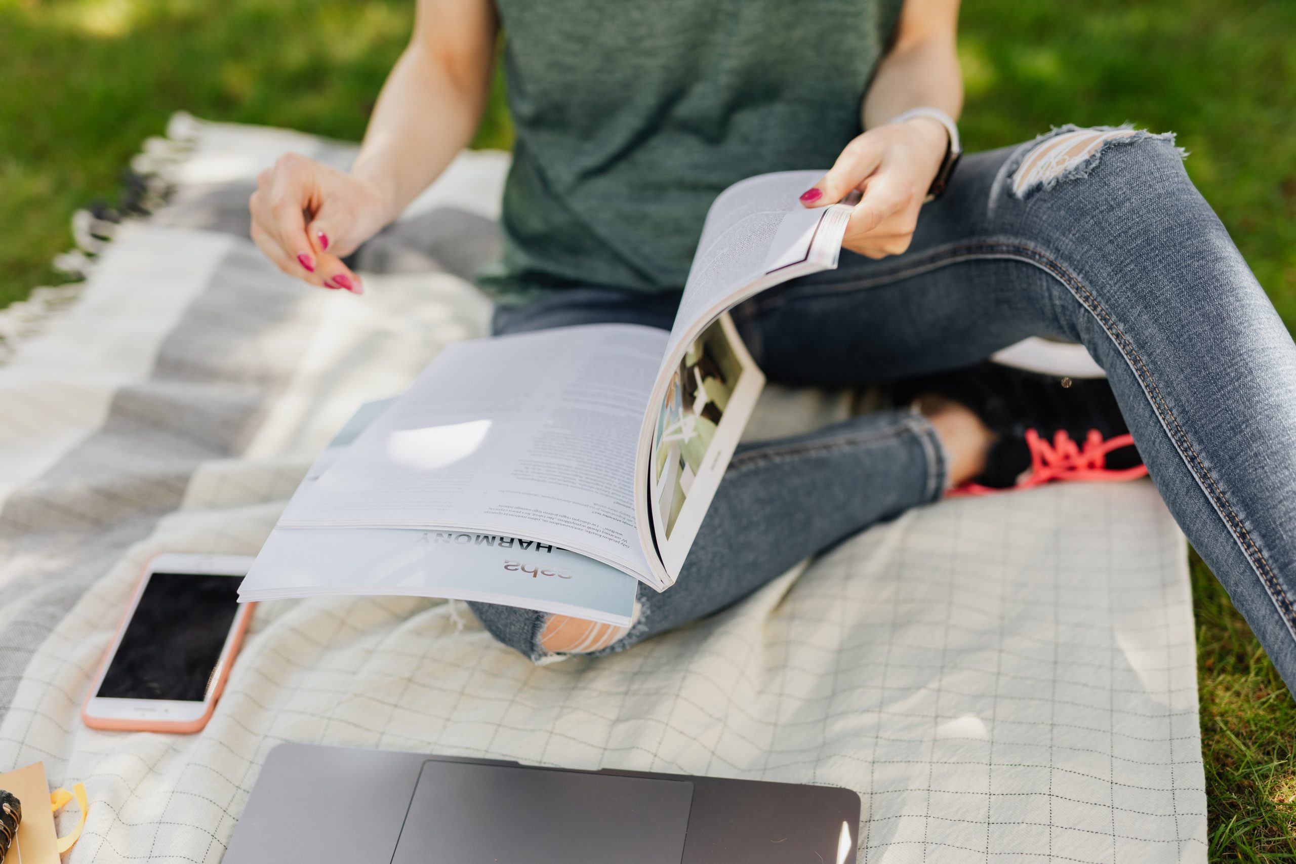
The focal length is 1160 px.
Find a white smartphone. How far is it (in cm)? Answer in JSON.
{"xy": [171, 647], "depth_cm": 69.0}
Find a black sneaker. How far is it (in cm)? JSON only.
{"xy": [1038, 425], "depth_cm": 79.0}
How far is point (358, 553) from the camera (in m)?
0.562
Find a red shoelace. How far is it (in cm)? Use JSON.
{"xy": [1065, 462], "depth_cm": 78.7}
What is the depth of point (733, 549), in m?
0.673
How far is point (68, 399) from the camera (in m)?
0.852
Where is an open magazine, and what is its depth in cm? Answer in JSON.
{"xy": [567, 425], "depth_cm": 61.4}
